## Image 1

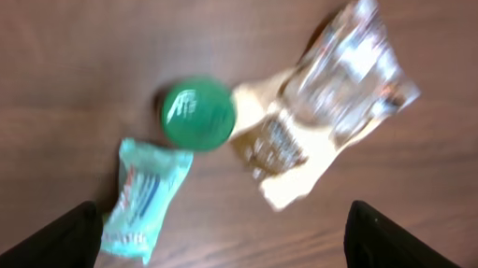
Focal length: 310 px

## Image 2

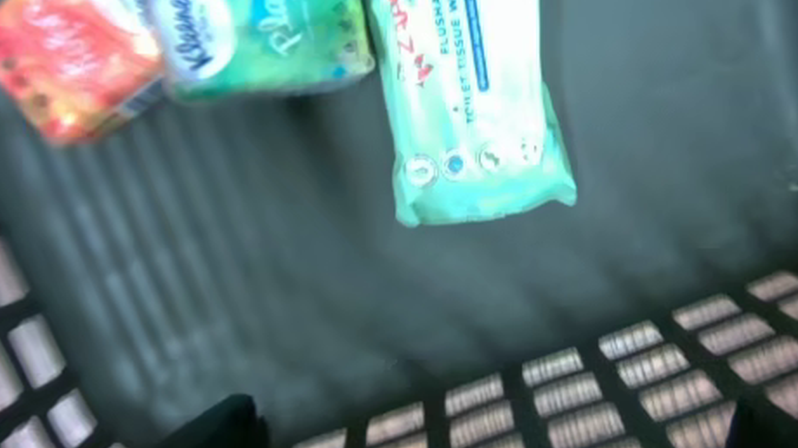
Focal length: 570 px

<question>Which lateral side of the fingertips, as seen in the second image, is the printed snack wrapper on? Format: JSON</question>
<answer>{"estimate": "left"}</answer>
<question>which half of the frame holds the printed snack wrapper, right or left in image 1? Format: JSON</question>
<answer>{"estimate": "right"}</answer>
